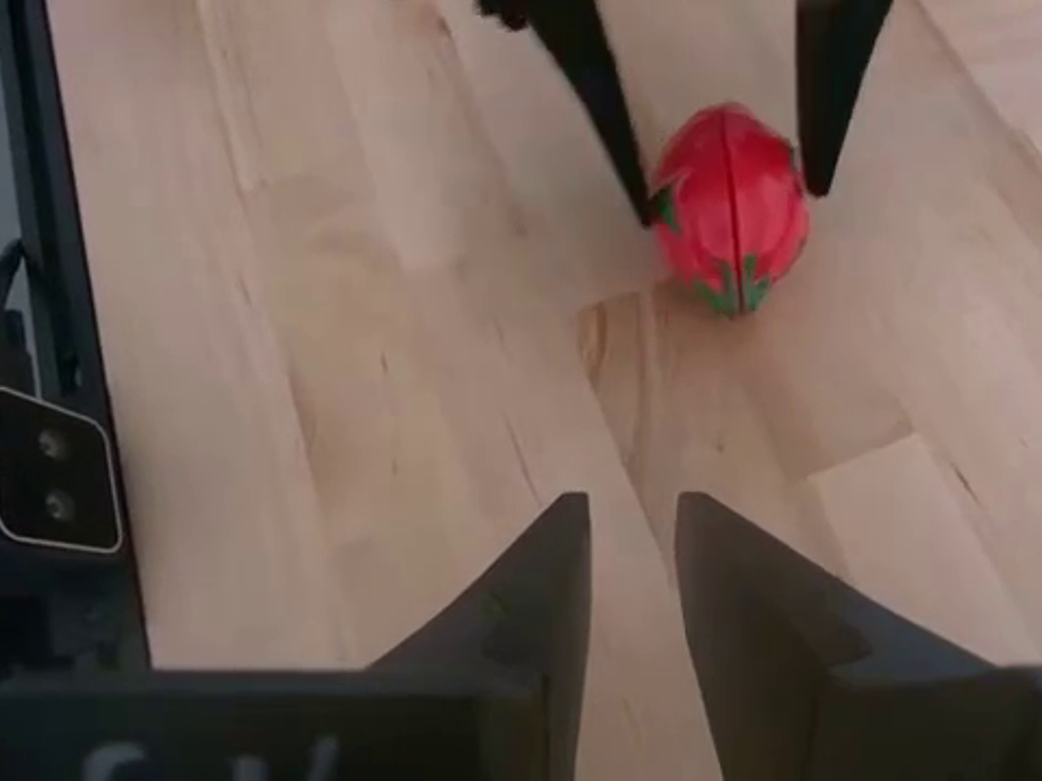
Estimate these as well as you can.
Give your best guess for how wide the large red oval fruit is. I need it in cm. No need to be exact. Answer: 5 cm
So how far away from us is the large red oval fruit in this picture? I need it in cm. No need to be exact. Answer: 20 cm
